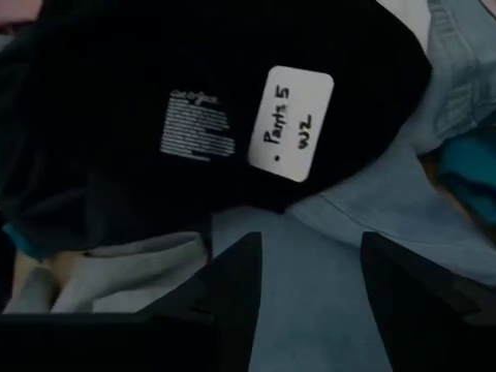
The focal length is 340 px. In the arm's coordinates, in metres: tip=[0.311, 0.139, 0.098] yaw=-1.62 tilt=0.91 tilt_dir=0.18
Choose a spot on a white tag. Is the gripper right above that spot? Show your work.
White tag: pixel (290, 121)
Going straight down, the gripper lands at: (340, 295)
Gap right in the image ≈ -0.010 m
Gap up in the image ≈ 0.069 m
Image right, in the arm's axes = (cos(yaw), sin(yaw)) = (cos(-1.62), sin(-1.62)) = (-0.049, -0.999)
Image up, in the arm's axes = (-sin(yaw), cos(yaw)) = (0.999, -0.049)
Move = gap right * image right + gap up * image up = -0.010 * (-0.049, -0.999) + 0.069 * (0.999, -0.049) = (0.069, 0.007) m
Target = tip + move = (0.311, 0.139) + (0.069, 0.007) = (0.380, 0.146) m
Distance to move = sqrt(0.069^2 + 0.007^2) = 0.069 m
Lined up (within 0.02 m)? 0.069 >= 0.02, so no
